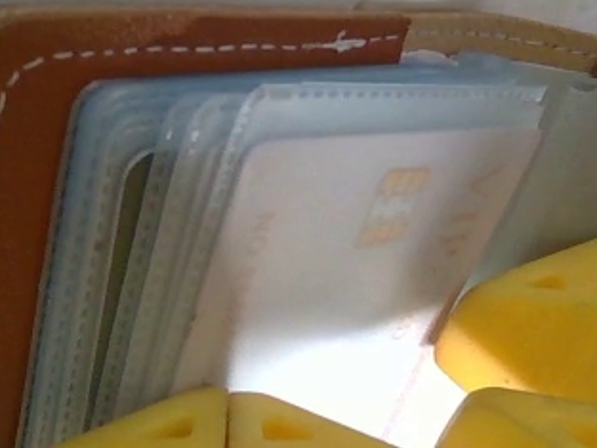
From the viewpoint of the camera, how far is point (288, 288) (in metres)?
0.092

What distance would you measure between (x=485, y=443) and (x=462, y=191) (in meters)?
0.032

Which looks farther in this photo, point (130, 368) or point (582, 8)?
point (582, 8)

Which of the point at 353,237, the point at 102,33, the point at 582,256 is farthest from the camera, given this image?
the point at 582,256

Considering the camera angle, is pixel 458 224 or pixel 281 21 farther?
pixel 458 224

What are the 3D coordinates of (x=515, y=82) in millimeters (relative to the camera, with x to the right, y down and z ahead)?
(29, -19, 101)

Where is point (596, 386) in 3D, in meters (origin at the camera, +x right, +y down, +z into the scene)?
(0.045, 0.024, 0.121)

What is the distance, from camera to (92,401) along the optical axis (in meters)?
0.084

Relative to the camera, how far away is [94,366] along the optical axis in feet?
0.266

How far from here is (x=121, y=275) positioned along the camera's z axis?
76 millimetres

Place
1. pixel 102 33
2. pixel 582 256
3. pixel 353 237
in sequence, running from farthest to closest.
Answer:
pixel 582 256, pixel 353 237, pixel 102 33

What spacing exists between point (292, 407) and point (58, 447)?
26 mm

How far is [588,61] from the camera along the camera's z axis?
0.118 meters

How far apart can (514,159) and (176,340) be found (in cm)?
5.4

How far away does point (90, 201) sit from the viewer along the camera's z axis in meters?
0.069

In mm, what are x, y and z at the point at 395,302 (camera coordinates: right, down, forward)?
(14, 11, 111)

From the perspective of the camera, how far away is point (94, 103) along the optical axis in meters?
0.065

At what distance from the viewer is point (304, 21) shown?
0.259 feet

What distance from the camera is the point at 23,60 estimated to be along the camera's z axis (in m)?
0.059

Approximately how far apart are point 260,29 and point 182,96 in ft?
0.040
